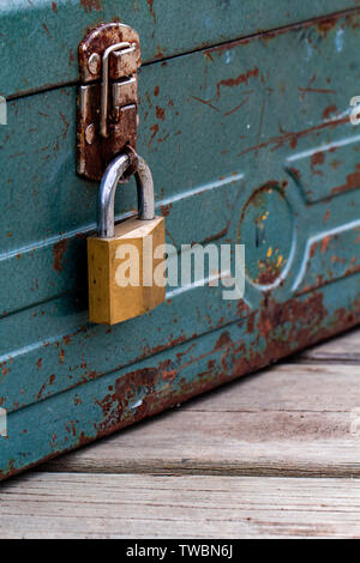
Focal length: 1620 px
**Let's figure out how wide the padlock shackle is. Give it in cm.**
2.3 cm

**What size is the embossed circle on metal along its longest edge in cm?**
4.8 cm

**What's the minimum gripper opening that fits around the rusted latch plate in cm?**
2.3 cm

